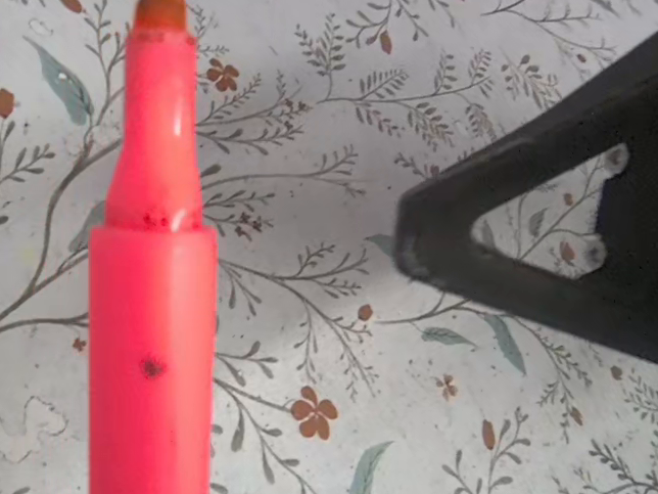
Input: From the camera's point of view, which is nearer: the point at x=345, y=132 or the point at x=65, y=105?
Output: the point at x=65, y=105
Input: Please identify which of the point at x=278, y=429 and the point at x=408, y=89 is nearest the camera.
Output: the point at x=278, y=429
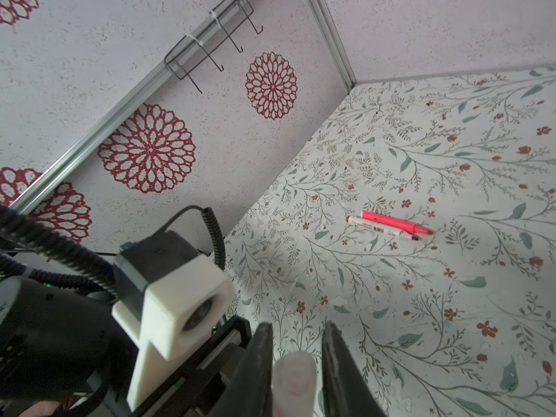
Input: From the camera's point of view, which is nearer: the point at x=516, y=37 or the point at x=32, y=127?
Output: the point at x=516, y=37
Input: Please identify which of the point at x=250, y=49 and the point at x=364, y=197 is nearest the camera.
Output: the point at x=364, y=197
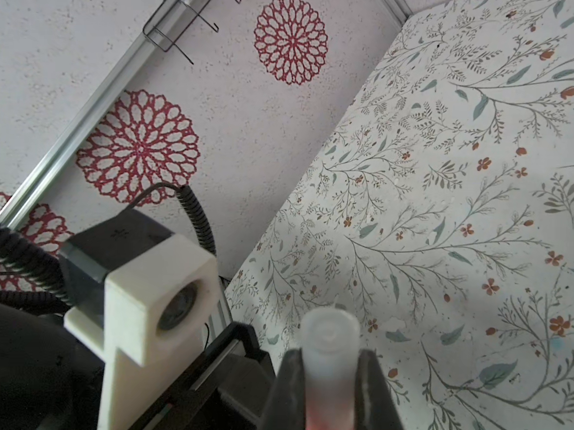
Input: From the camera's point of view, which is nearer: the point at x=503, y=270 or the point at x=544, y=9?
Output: the point at x=503, y=270
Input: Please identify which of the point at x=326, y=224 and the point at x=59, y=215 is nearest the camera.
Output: the point at x=326, y=224
